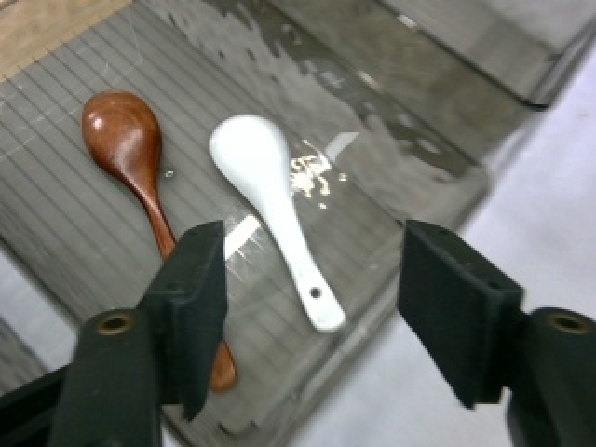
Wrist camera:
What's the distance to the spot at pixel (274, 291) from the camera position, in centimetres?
Approximately 21.5 cm.
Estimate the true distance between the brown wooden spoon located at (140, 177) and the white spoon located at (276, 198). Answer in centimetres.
Approximately 7.4 cm.
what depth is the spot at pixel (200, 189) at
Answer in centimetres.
Approximately 22.9 cm.
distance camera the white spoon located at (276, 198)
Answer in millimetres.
Approximately 219 mm.
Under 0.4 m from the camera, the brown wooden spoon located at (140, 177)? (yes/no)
Yes.
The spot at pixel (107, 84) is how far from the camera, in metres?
Approximately 0.243 m.
